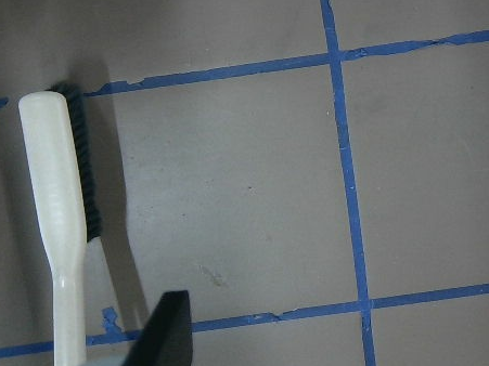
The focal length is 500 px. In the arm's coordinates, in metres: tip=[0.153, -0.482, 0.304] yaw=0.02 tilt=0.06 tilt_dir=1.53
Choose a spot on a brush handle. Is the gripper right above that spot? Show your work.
Brush handle: pixel (48, 139)
Spot straight below the gripper: (315, 164)
Gap right in the image ~ -0.219 m
Gap up in the image ~ 0.032 m
Image right, in the arm's axes = (cos(yaw), sin(yaw)) = (cos(0.02), sin(0.02)) = (1.000, 0.020)
Image up, in the arm's axes = (-sin(yaw), cos(yaw)) = (-0.020, 1.000)
Move = gap right * image right + gap up * image up = -0.219 * (1.000, 0.020) + 0.032 * (-0.020, 1.000) = (-0.220, 0.028) m
New position = tip + move = (0.153, -0.482) + (-0.220, 0.028) = (-0.067, -0.454) m
Length of the move = sqrt((-0.220)**2 + 0.028**2) = 0.222 m
Lined up (within 0.02 m)? 0.222 >= 0.02, so no
